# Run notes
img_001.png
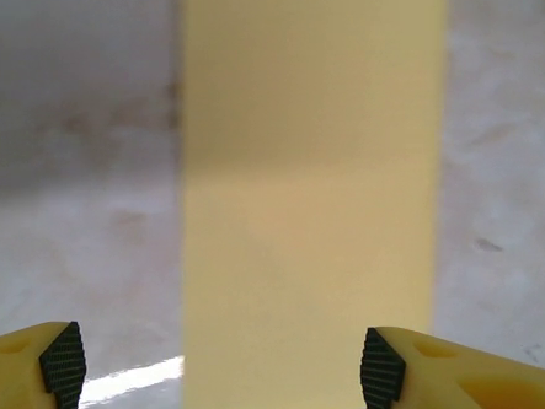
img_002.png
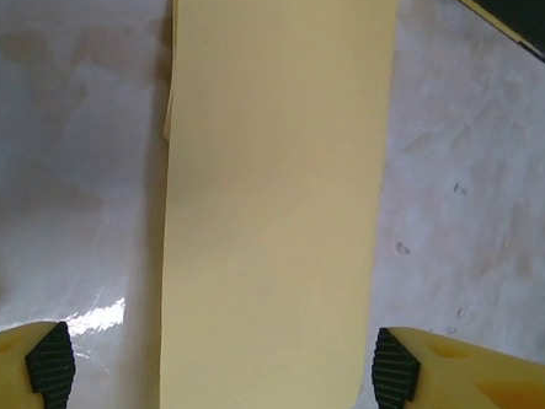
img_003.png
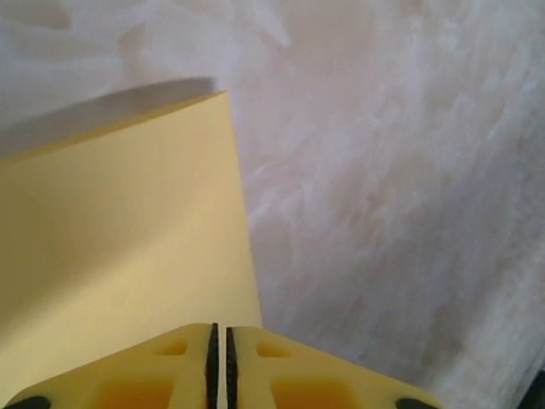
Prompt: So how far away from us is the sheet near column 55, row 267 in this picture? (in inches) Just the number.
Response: 4.0

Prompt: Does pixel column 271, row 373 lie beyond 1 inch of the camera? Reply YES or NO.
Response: YES

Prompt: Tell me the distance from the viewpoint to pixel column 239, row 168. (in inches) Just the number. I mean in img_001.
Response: 6.8

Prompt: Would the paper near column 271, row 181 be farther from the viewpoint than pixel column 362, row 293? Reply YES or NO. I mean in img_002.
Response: NO

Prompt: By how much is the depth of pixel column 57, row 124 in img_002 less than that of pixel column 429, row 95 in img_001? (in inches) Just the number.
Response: 3.7

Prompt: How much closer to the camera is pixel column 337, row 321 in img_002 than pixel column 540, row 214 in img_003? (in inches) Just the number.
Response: 7.8

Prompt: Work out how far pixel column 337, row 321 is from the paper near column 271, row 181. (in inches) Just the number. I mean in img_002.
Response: 2.8

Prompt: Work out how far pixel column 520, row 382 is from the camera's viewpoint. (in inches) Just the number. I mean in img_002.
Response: 3.0

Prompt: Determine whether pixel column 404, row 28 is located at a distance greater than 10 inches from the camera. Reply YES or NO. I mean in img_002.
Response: NO

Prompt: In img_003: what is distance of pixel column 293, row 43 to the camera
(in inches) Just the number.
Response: 5.7

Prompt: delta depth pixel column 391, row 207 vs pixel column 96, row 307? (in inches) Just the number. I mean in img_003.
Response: 4.0

